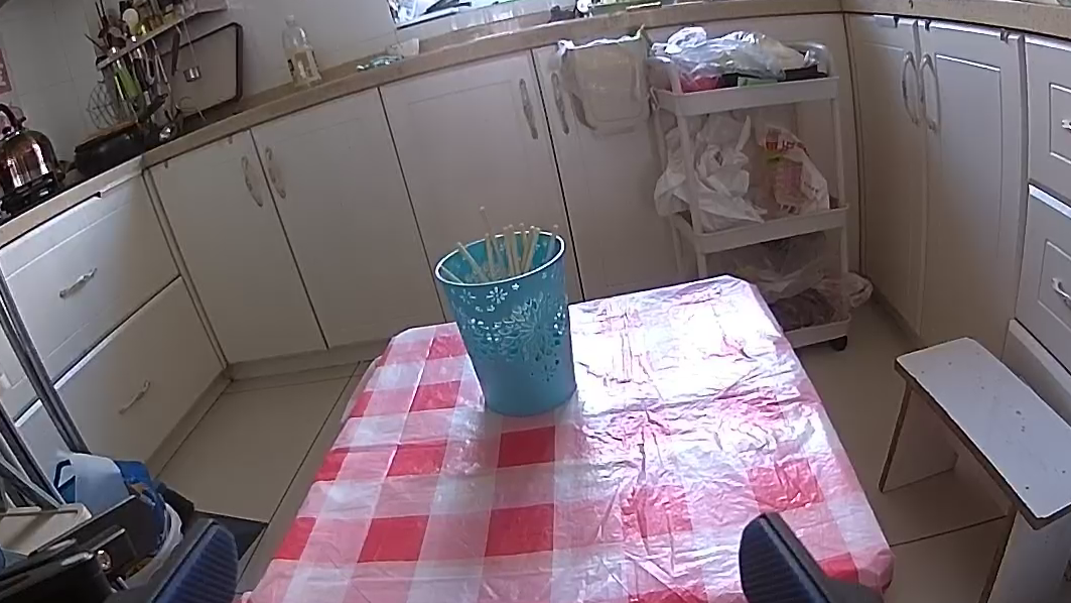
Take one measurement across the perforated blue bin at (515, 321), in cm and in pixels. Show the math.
Real span: about 10.6 cm
Edges: (463, 338), (568, 319)
Span in the image = sqrt((568 - 463)^2 + (338 - 319)^2) = 107 px
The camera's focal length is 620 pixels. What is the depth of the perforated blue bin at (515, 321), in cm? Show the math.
Distance from the camera = focal length * real span / span in the image = 620 * 10.6 / 107 = 61.4 cm
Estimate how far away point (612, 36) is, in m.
1.23
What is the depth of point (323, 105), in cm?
141.5
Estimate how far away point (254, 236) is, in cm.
162.3
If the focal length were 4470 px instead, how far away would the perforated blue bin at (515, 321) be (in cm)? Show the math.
Distance from the camera = focal length * real span / span in the image = 4470 * 10.6 / 107 = 442.8 cm
